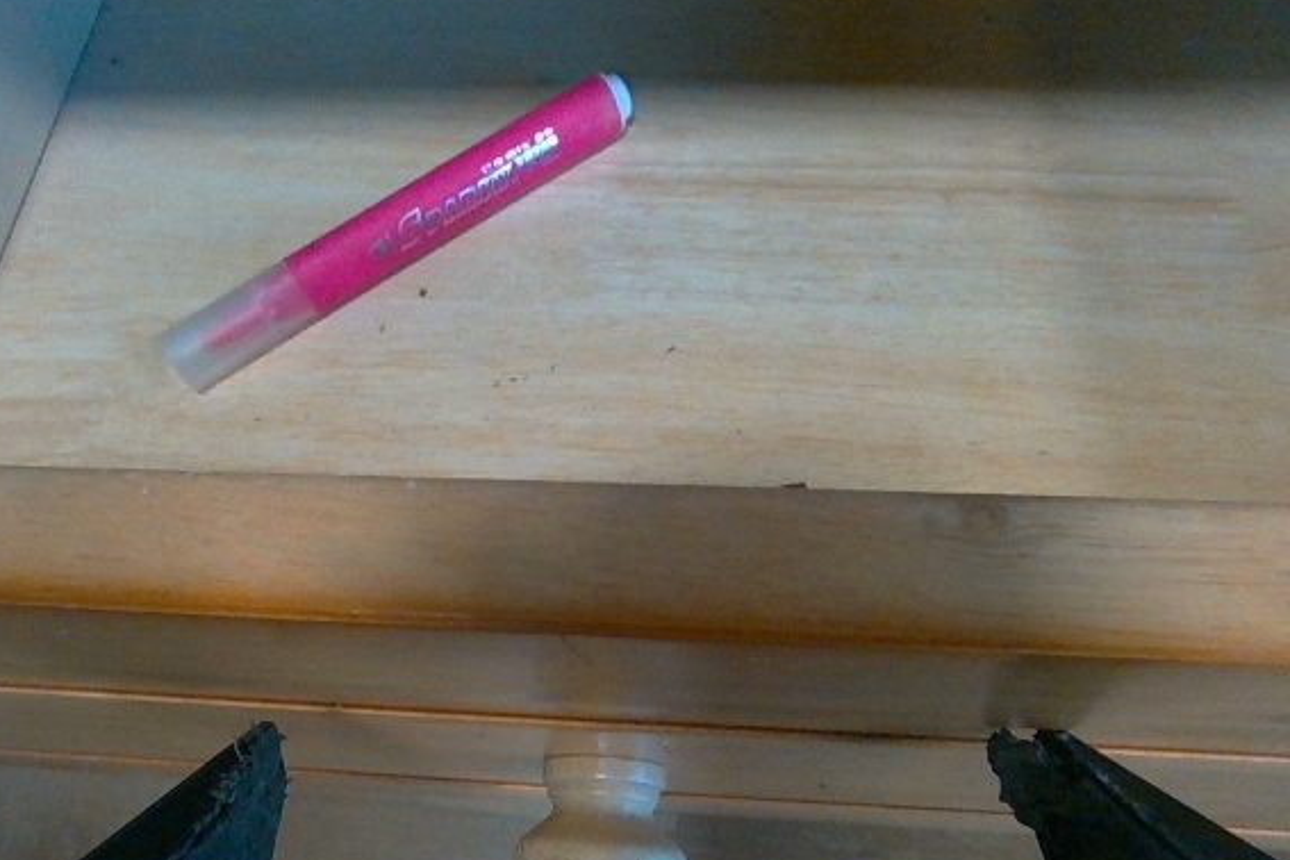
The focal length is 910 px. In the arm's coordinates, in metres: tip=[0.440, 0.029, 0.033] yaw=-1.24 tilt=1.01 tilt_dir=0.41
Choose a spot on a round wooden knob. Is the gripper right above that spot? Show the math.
Round wooden knob: pixel (601, 824)
Spot straight below the gripper: (634, 744)
Offset right in the picture ≈ -0.006 m
Offset up in the picture ≈ -0.004 m
Picture right, in the arm's axes = (cos(yaw), sin(yaw)) = (cos(-1.24), sin(-1.24)) = (0.325, -0.946)
Picture up, in the arm's axes = (-sin(yaw), cos(yaw)) = (0.946, 0.325)
Move = offset right × picture right + offset up × picture up = -0.006 × (0.325, -0.946) + (-0.004) × (0.946, 0.325) = (-0.006, 0.004) m
Goal = tip + move = (0.440, 0.029) + (-0.006, 0.004) = (0.434, 0.033) m
Distance to move = √((-0.006)² + 0.004²) = 0.007 m
Lined up (within 0.02 m)? 0.007 < 0.02, so yes
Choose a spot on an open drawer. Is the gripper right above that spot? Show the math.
Open drawer: pixel (519, 556)
Spot straight below the gripper: (634, 744)
Offset right in the picture ≈ -0.009 m
Offset up in the picture ≈ 0.008 m
Picture right, in the arm's axes = (cos(yaw), sin(yaw)) = (cos(-1.24), sin(-1.24)) = (0.325, -0.946)
Picture up, in the arm's axes = (-sin(yaw), cos(yaw)) = (0.946, 0.325)
Move = offset right × picture right + offset up × picture up = -0.009 × (0.325, -0.946) + 0.008 × (0.946, 0.325) = (0.005, 0.011) m
Goal = tip + move = (0.440, 0.029) + (0.005, 0.011) = (0.445, 0.040) m
Distance to move = √(0.005² + 0.011²) = 0.012 m
Lined up (within 0.02 m)? 0.012 < 0.02, so yes
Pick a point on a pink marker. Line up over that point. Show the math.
Pink marker: pixel (406, 224)
Spot straight below the gripper: (634, 744)
Offset right in the picture ≈ -0.053 m
Offset up in the picture ≈ 0.139 m
Picture right, in the arm's axes = (cos(yaw), sin(yaw)) = (cos(-1.24), sin(-1.24)) = (0.325, -0.946)
Picture up, in the arm's axes = (-sin(yaw), cos(yaw)) = (0.946, 0.325)
Move = offset right × picture right + offset up × picture up = -0.053 × (0.325, -0.946) + 0.139 × (0.946, 0.325) = (0.114, 0.095) m
Goal = tip + move = (0.440, 0.029) + (0.114, 0.095) = (0.554, 0.124) m
Distance to move = √(0.114² + 0.095²) = 0.148 m
Lined up to begin with (within 0.02 m)? 0.148 ≥ 0.02, so no
